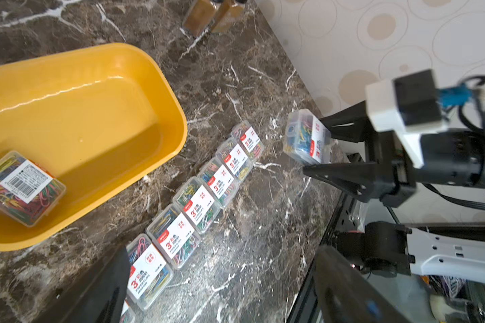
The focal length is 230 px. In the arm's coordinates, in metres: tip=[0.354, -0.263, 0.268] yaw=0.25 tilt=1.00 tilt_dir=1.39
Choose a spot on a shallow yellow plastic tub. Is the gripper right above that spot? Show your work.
Shallow yellow plastic tub: at (87, 111)
Spot straight below the gripper: (112, 240)
Error right in the image: about -0.061 m
Error up in the image: about 0.154 m
Image right, in the arm's axes = (cos(yaw), sin(yaw)) = (cos(0.25), sin(0.25)) = (0.969, 0.247)
Image up, in the arm's axes = (-sin(yaw), cos(yaw)) = (-0.247, 0.969)
Move = error right * image right + error up * image up = -0.061 * (0.969, 0.247) + 0.154 * (-0.247, 0.969) = (-0.097, 0.134) m
Goal = tip + move = (0.354, -0.263) + (-0.097, 0.134) = (0.257, -0.129) m
Length of the move = sqrt((-0.097)^2 + 0.134^2) = 0.165 m
Lined up (within 0.02 m)? 0.165 >= 0.02, so no
